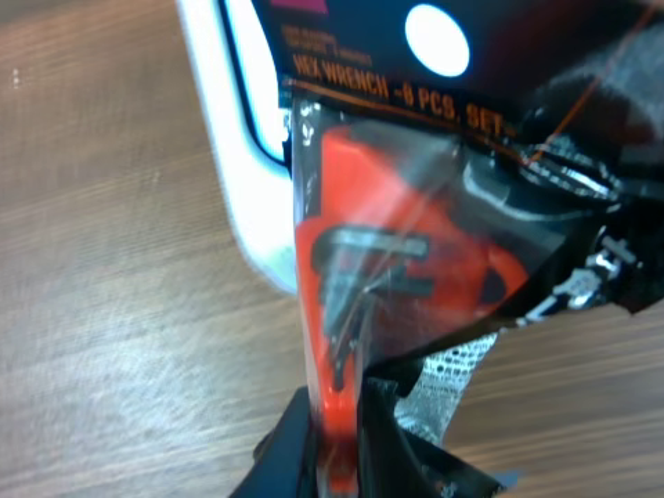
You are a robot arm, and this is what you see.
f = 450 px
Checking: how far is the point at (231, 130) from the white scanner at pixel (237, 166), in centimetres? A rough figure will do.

Roughly 1 centimetre.

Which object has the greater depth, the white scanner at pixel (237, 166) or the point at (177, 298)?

I'd go with the point at (177, 298).

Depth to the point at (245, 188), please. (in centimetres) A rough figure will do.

I'd estimate 12 centimetres.

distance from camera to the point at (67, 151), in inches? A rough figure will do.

The point at (67, 151) sits about 8 inches away.

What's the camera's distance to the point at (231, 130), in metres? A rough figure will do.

It's roughly 0.12 metres from the lens.

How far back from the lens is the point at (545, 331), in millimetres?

About 161 millimetres.

